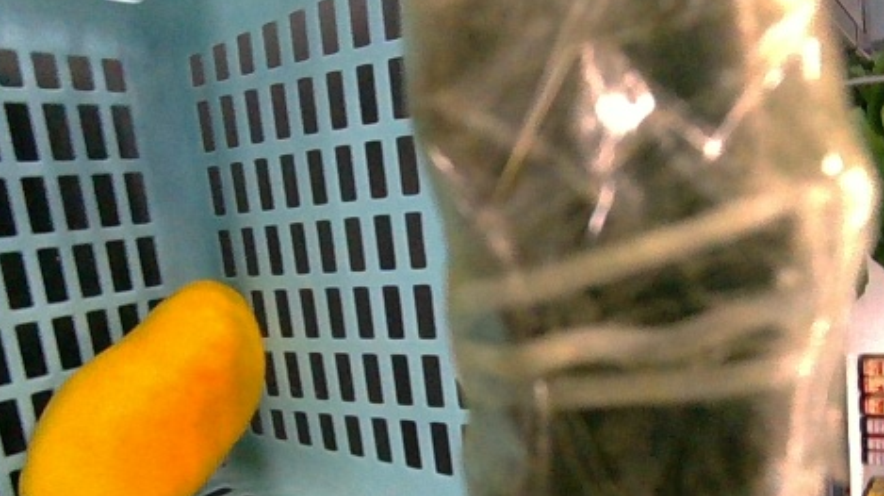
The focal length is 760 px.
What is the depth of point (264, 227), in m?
0.31
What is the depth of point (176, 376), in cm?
29.1
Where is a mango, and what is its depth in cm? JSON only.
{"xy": [144, 421], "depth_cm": 28.1}
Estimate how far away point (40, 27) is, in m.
0.29
